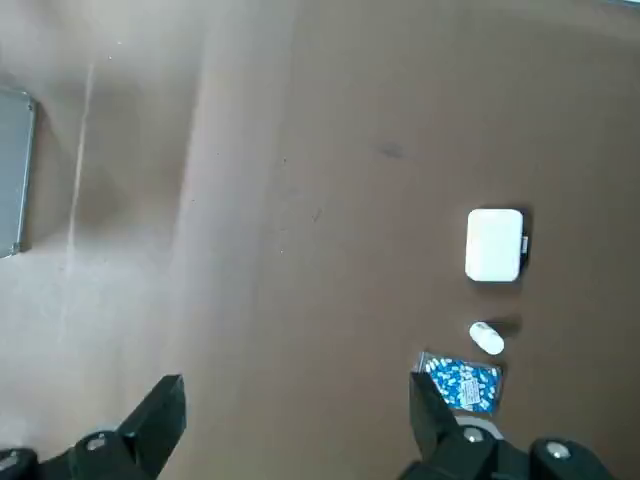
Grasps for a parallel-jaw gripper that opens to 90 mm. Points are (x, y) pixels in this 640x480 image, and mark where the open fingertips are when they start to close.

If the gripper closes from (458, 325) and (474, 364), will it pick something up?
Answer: No

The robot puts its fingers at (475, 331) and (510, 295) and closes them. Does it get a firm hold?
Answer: No

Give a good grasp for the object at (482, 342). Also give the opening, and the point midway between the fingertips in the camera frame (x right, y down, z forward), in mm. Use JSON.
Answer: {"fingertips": [[473, 348], [497, 324]], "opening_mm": 52, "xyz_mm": [254, 147, 595]}

